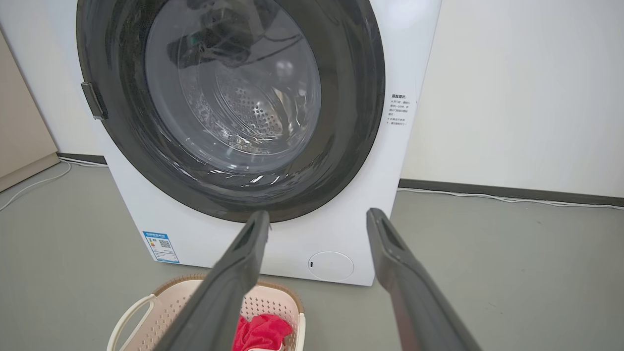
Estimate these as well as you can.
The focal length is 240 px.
**Question:** Range to the spot at (x=115, y=85) (inches)? Format: JSON
**Answer:** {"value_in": 17.2}

**Question:** So is the spot at (x=369, y=278) further from the camera than 15 inches, would you say? Format: JSON
**Answer:** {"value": true}

**Question:** Which of the two, the spot at (x=227, y=60) or the spot at (x=49, y=100), is further from the camera? Format: JSON
**Answer:** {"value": "spot at (x=49, y=100)"}

